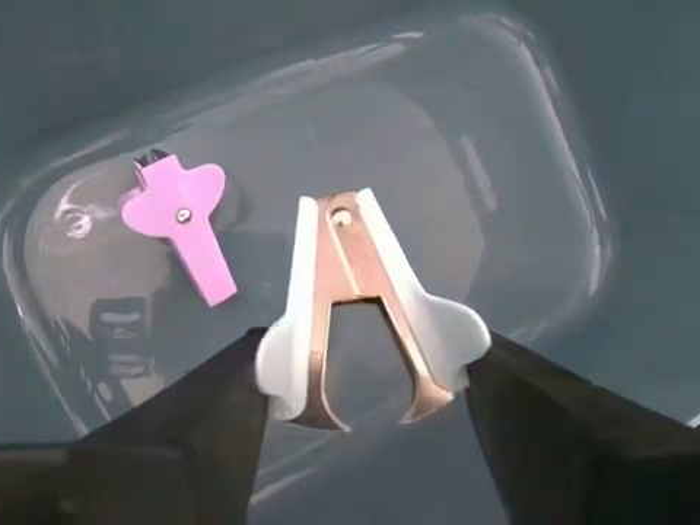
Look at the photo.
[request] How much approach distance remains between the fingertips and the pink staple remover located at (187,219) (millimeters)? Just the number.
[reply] 50
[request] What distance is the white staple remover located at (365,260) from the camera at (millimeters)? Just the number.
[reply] 98
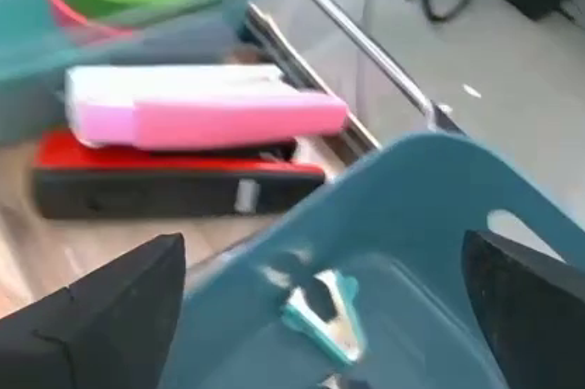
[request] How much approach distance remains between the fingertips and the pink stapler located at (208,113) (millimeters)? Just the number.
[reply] 170
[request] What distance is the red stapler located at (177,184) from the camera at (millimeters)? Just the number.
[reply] 284
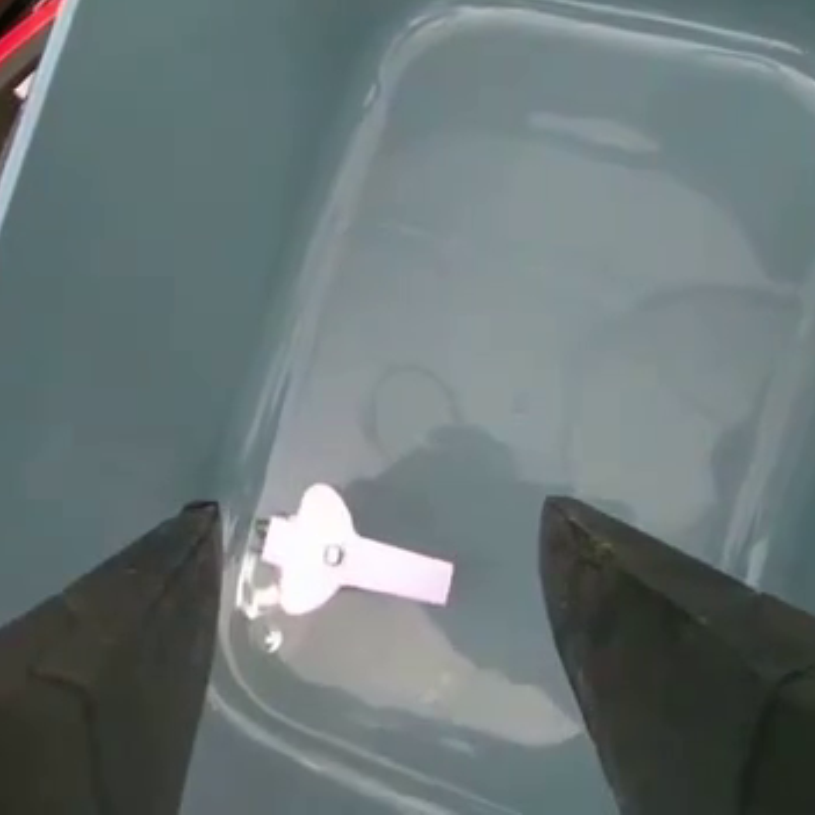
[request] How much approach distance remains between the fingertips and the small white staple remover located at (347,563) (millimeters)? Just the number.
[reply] 73
